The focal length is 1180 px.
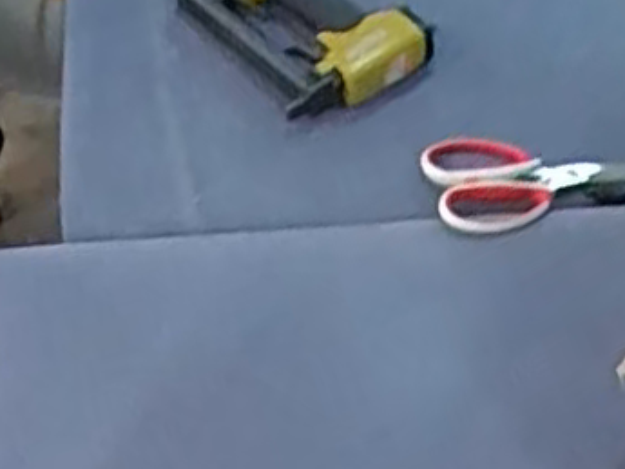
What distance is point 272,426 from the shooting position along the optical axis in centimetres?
78.4

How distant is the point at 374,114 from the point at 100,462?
0.346 m

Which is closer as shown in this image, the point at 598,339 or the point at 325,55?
the point at 598,339

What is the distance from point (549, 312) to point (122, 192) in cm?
32.5

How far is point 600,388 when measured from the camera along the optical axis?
2.563 ft

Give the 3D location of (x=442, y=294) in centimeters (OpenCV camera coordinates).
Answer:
(9.3, 4.3, 83.6)

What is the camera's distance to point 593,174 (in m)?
0.917

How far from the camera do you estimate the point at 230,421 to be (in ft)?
2.592

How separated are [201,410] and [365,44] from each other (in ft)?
1.098

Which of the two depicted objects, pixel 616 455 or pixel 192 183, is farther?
pixel 192 183

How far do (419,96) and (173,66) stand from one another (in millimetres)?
206

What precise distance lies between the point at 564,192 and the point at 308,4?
265mm

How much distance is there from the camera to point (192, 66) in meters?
0.981

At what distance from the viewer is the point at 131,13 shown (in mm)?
1070

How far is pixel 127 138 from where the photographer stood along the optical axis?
0.918 m

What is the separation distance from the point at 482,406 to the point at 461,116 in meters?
0.255

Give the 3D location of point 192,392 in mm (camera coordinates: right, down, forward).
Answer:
(-79, 105, 802)

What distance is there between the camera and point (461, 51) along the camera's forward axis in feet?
3.174

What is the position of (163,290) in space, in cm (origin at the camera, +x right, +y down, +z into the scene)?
(-10.6, 4.0, 85.7)

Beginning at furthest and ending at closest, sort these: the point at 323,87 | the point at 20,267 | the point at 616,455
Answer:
the point at 323,87 → the point at 20,267 → the point at 616,455

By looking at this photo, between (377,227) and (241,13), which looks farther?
(241,13)

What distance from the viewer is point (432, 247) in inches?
33.96

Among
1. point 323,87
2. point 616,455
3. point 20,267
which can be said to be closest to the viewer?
point 616,455
